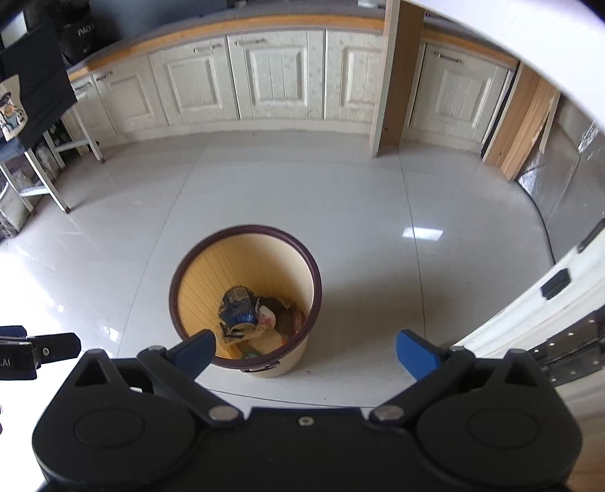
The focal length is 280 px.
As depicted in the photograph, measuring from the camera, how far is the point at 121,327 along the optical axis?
644mm

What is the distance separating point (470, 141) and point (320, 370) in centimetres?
107.1

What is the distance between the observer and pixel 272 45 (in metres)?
0.751

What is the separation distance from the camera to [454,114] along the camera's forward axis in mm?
885

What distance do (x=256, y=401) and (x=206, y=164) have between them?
84.5cm

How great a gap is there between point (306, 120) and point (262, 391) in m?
0.973

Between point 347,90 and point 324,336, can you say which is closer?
point 324,336

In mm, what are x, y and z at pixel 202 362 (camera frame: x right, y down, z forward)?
(-46, 42, 110)

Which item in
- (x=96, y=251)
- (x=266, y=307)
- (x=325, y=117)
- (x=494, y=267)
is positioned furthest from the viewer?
(x=325, y=117)

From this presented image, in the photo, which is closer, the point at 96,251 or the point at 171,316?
the point at 171,316

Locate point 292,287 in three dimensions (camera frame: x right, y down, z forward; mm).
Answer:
(-36, 48, 577)

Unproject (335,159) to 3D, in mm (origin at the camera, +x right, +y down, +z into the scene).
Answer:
(95, -373, 966)

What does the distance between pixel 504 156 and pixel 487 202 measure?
0.962ft

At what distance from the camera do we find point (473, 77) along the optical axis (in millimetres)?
724

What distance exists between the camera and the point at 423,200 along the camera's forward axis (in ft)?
2.817

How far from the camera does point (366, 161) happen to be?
0.963 m

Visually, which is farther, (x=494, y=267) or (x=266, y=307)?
(x=494, y=267)

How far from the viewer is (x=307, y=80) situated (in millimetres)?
875

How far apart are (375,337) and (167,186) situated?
0.871 meters

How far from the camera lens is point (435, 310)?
660mm

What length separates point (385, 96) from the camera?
0.758 m

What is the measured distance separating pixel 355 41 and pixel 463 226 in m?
0.713

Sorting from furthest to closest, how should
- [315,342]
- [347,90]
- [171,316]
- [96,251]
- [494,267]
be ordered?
[347,90], [96,251], [494,267], [315,342], [171,316]
